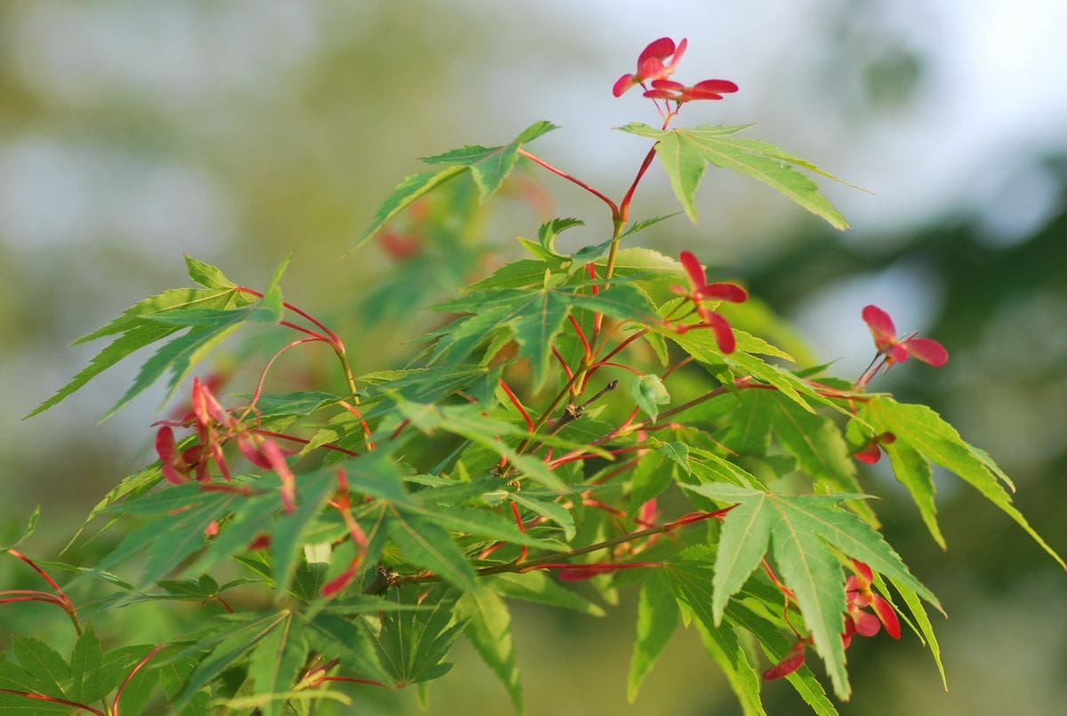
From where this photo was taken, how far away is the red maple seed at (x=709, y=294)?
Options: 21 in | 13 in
13 in
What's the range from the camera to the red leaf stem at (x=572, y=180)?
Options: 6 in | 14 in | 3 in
14 in
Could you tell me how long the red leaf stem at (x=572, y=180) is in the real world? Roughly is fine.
1 in
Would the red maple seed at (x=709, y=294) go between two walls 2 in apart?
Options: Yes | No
Yes
